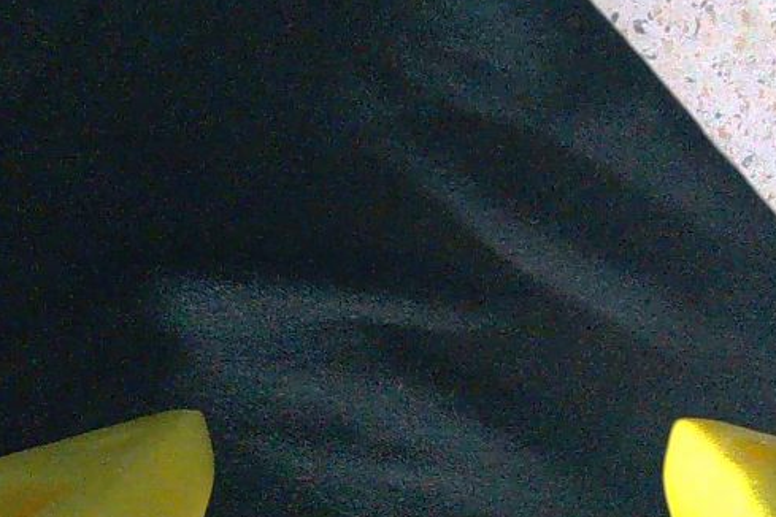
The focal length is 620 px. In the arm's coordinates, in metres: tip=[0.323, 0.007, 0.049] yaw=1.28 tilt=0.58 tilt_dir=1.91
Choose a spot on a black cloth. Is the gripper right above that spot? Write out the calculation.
Black cloth: pixel (295, 160)
Where the gripper would land: (349, 363)
Offset right in the image ~ -0.009 m
Offset up in the image ~ 0.042 m
Image right, in the arm's axes = (cos(yaw), sin(yaw)) = (cos(1.28), sin(1.28)) = (0.287, 0.958)
Image up, in the arm's axes = (-sin(yaw), cos(yaw)) = (-0.958, 0.287)
Move = offset right * image right + offset up * image up = -0.009 * (0.287, 0.958) + 0.042 * (-0.958, 0.287) = (-0.043, 0.003) m
Goal = tip + move = (0.323, 0.007) + (-0.043, 0.003) = (0.280, 0.010) m
Length of the move = sqrt((-0.043)**2 + 0.003**2) = 0.043 m
Lined up (within 0.02 m)? 0.043 >= 0.02, so no
